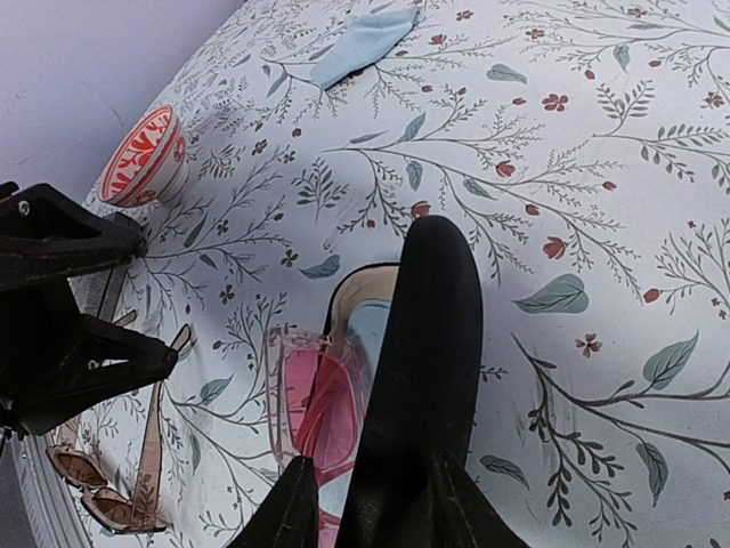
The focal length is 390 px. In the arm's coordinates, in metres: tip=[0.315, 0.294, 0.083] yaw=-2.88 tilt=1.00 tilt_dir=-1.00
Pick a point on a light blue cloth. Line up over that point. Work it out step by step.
Light blue cloth: at (371, 37)
Going straight down, the gripper lands at: (371, 470)
Error right in the picture ≈ -0.020 m
Error up in the picture ≈ 0.324 m
Picture right, in the arm's axes = (cos(yaw), sin(yaw)) = (cos(-2.88), sin(-2.88)) = (-0.966, -0.259)
Picture up, in the arm's axes = (-sin(yaw), cos(yaw)) = (0.259, -0.966)
Move = error right × picture right + error up × picture up = -0.020 × (-0.966, -0.259) + 0.324 × (0.259, -0.966) = (0.103, -0.308) m
Target = tip + move = (0.315, 0.294) + (0.103, -0.308) = (0.418, -0.014) m
Length of the move = √(0.103² + (-0.308)²) = 0.325 m
Lined up before moving (within 0.02 m)? 0.325 ≥ 0.02, so no
